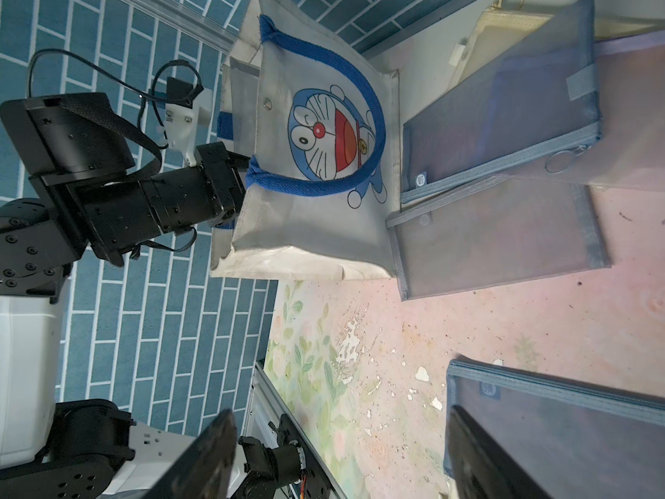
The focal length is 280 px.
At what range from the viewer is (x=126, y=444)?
1.069 ft

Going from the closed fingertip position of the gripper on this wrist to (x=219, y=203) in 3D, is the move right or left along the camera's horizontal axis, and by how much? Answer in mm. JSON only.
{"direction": "left", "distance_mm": 122}

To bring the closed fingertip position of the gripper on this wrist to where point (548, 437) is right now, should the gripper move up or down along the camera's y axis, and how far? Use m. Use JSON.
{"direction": "down", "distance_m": 0.106}

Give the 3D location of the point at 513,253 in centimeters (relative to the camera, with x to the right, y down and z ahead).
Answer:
(18.8, 0.5, 29.2)

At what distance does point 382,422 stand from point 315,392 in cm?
17.9

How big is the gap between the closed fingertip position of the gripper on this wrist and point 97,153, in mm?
255

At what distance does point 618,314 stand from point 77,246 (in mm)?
455

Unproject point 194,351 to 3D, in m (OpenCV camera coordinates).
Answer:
(-0.346, 0.240, 0.698)

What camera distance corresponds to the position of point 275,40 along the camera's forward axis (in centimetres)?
30.6

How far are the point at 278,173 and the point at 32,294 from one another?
9.37 inches

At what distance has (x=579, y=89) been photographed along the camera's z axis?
237 mm

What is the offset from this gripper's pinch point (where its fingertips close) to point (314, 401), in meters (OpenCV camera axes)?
(-0.037, 0.228, 0.453)

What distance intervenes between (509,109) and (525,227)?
0.113 metres

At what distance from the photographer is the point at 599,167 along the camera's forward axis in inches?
9.60

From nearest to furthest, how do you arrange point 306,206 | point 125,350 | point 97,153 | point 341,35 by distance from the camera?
point 97,153
point 306,206
point 341,35
point 125,350

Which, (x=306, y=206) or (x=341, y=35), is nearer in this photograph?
(x=306, y=206)

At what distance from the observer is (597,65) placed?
0.247 metres

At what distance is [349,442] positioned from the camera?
1.496 feet

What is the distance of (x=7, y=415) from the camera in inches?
9.53

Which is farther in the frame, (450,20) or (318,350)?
(318,350)

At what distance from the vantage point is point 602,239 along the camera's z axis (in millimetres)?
238

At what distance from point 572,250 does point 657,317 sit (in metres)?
0.070

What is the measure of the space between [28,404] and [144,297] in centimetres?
39.4

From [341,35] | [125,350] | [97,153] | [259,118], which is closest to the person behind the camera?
[97,153]

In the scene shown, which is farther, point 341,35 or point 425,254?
point 341,35

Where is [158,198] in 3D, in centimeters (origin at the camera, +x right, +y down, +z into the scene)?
(-17.0, -4.6, 27.5)

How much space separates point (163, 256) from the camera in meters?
0.623
